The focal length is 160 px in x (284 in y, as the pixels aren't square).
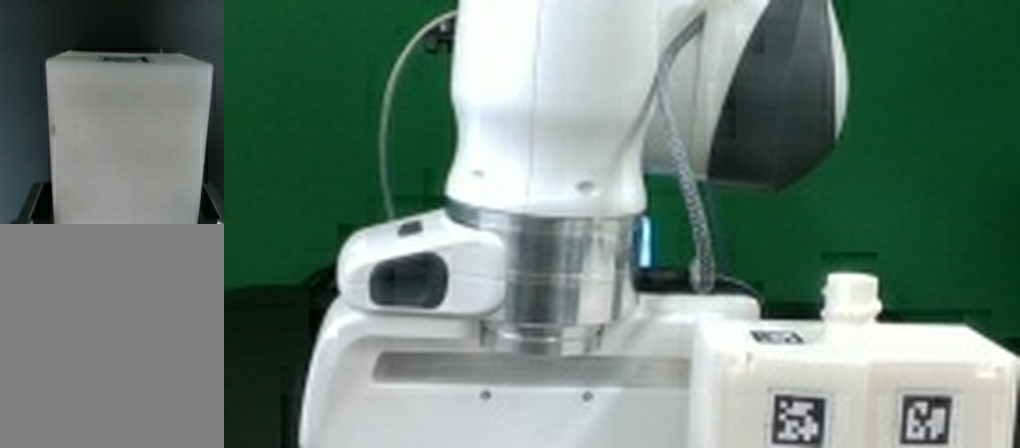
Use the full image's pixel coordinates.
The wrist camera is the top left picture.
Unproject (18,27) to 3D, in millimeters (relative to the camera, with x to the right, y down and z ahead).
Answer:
(-50, -25, 83)

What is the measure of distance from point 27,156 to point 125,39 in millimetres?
69

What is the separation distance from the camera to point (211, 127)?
0.286 ft

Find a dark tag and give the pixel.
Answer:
(125, 60)

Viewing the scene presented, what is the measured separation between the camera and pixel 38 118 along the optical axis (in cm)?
9.0

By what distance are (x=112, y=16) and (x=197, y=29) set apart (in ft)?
0.142

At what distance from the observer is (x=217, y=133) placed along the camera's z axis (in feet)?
0.287

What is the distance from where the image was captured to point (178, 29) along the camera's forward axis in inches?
3.18

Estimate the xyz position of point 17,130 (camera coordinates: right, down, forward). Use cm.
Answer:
(-5.6, 0.7, 9.2)

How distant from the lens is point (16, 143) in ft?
0.304

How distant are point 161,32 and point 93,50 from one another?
3.6 cm

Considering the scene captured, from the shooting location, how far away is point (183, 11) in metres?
0.079

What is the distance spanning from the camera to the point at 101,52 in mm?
84

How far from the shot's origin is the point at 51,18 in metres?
0.082

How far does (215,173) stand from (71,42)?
0.298ft
